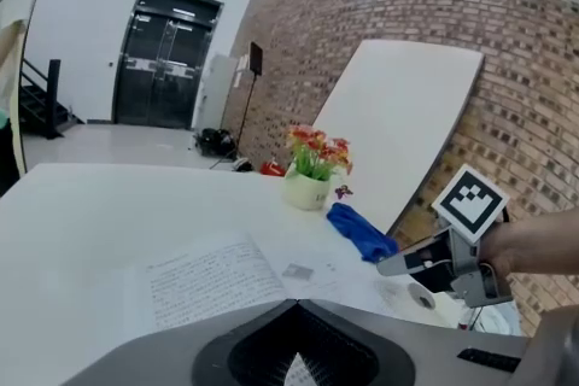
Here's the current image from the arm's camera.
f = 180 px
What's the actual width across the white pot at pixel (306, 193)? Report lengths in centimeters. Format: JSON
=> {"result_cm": 7.1}
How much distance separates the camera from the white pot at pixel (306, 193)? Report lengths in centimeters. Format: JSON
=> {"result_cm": 42.4}
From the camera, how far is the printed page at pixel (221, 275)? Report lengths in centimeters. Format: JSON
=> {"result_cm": 20.8}
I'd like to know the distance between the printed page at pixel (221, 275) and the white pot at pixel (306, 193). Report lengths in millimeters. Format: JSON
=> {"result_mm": 275}
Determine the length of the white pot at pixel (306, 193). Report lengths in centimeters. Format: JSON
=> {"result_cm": 11.0}
